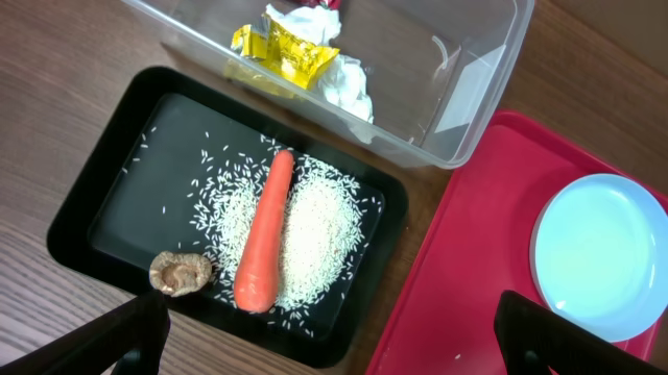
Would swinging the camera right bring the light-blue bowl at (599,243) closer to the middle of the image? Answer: yes
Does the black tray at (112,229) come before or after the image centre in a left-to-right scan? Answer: before
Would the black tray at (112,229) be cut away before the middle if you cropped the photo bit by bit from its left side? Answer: yes
